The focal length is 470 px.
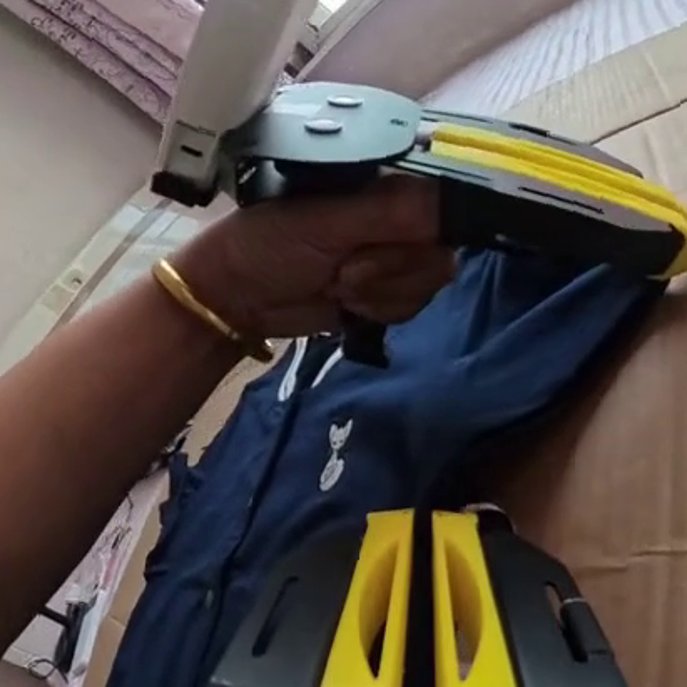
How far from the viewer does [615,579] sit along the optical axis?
14.0cm

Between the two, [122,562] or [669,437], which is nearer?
[669,437]

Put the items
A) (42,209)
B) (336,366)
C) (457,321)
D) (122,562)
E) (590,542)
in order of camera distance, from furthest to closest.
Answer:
1. (42,209)
2. (122,562)
3. (336,366)
4. (457,321)
5. (590,542)

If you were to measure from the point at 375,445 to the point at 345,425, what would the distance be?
63 millimetres

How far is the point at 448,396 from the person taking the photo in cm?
28.5

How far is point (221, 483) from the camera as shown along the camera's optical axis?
581 mm

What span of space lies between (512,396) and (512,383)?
0.01 metres

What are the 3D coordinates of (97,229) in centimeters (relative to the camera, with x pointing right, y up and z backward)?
(-110.4, 58.3, -207.3)

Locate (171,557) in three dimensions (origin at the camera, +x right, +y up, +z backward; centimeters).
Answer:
(-24.3, -27.0, -57.3)

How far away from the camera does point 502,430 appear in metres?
0.23

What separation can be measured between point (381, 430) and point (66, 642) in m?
1.23

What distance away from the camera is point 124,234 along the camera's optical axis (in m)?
2.10

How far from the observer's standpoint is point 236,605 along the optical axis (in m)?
0.34

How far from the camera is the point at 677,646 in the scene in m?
0.10

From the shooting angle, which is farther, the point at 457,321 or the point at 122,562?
the point at 122,562

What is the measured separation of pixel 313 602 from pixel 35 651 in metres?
1.59

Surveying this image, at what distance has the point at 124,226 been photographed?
2.12 meters

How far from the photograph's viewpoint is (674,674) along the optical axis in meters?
0.10

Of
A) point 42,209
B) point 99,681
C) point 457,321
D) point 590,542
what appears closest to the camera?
point 590,542

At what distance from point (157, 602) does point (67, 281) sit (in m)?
1.74

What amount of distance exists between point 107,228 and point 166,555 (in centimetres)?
188.3

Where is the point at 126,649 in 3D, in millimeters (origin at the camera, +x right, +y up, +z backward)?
(-330, -397, -534)

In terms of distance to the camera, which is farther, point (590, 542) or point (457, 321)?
point (457, 321)
